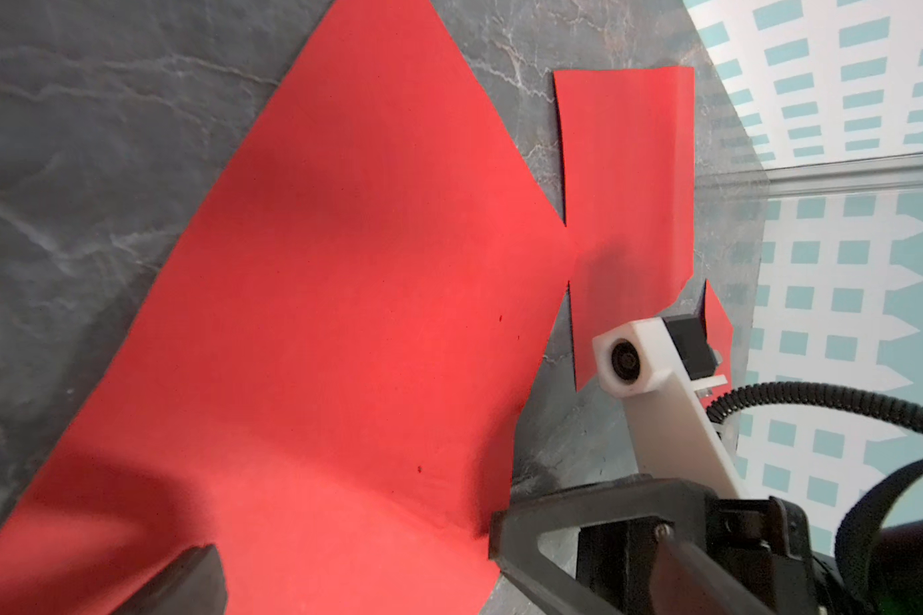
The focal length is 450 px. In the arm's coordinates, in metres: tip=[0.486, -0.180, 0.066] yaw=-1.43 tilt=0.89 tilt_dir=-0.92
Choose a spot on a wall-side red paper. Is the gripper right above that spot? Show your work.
Wall-side red paper: pixel (293, 425)
Where the gripper would land: (312, 505)
Gap right in the image ≈ -0.006 m
Gap up in the image ≈ 0.023 m
Image right, in the arm's axes = (cos(yaw), sin(yaw)) = (cos(-1.43), sin(-1.43)) = (0.140, -0.990)
Image up, in the arm's axes = (-sin(yaw), cos(yaw)) = (0.990, 0.140)
Move = gap right · image right + gap up · image up = -0.006 · (0.140, -0.990) + 0.023 · (0.990, 0.140) = (0.022, 0.009) m
Target = tip + move = (0.486, -0.180) + (0.022, 0.009) = (0.508, -0.171) m
Distance to move = √(0.022² + 0.009²) = 0.024 m
Lined up (within 0.02 m)? 0.024 ≥ 0.02, so no
